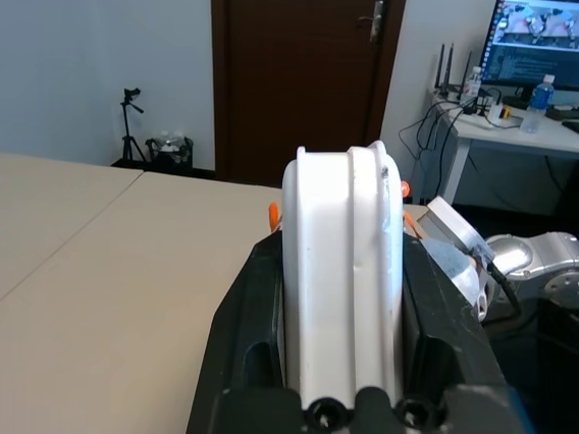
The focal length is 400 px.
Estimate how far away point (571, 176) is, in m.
2.319
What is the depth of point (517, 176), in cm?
237.5
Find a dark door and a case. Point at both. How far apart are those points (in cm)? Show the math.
Dark door: pixel (294, 74), depth ≈ 221.0 cm
Case: pixel (345, 289), depth ≈ 9.4 cm
Gap in the image plane ≈ 86.8 cm
Depth gap = 221.0 − 9.4 = 211.6 cm
Straight-line distance = √(gap in the image plane² + depth gap²) = √(86.8² + 211.6²) = 228.7 cm
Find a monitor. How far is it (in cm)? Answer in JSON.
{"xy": [549, 45], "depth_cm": 181.2}
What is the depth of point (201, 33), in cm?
211.8
